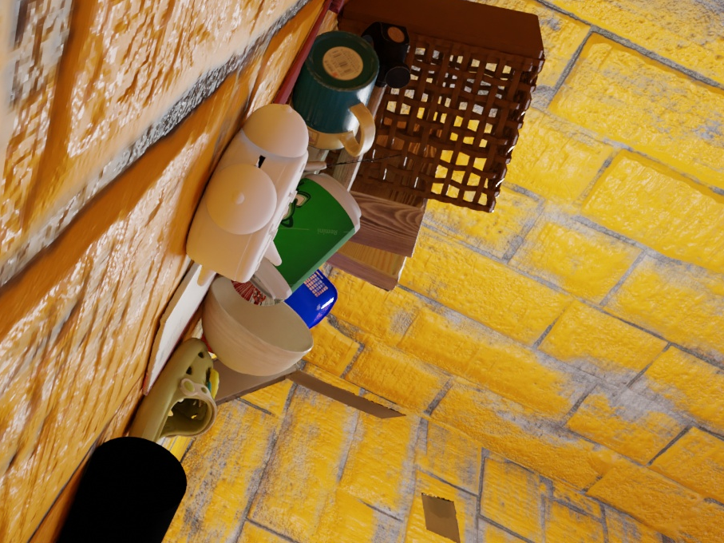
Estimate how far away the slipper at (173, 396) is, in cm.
84.2
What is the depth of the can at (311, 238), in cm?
83.1
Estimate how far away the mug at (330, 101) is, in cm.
78.2
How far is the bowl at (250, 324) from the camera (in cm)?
92.3
